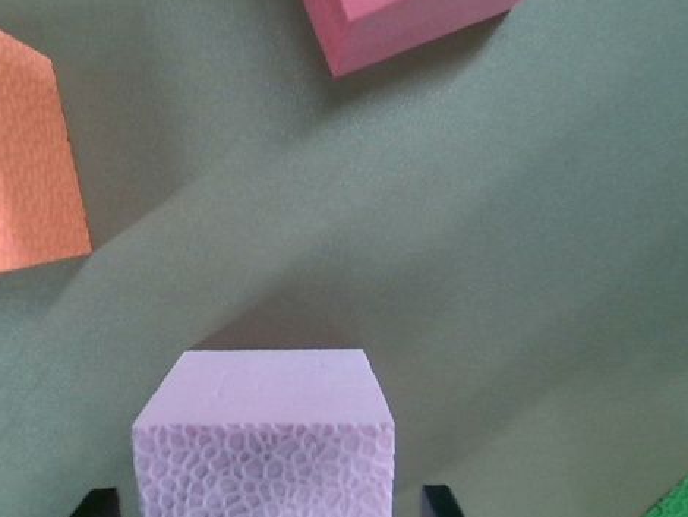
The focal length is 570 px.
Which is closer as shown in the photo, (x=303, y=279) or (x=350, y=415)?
(x=350, y=415)

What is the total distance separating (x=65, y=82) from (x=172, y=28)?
0.04m

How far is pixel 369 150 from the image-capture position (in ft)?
0.59

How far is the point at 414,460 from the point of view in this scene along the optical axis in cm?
19.3

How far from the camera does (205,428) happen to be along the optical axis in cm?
12.5

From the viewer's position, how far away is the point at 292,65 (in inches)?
6.98

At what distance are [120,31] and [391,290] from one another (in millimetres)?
116

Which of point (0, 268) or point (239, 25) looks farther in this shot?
point (239, 25)

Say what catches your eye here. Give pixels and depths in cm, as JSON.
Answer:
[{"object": "pale pink block", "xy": [262, 506], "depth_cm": 12.7}]

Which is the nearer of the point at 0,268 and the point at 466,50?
the point at 0,268

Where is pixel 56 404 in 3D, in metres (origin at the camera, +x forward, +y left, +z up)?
(0.182, 0.097, -0.049)

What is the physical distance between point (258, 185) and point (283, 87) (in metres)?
0.03

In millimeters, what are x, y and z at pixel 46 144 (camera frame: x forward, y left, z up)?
(157, 84, 32)

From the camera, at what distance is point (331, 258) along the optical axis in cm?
18.4

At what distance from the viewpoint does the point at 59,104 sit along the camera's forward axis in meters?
0.17

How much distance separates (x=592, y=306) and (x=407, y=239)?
0.07 m

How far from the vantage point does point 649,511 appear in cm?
20.0

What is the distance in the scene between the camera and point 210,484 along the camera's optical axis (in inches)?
4.94
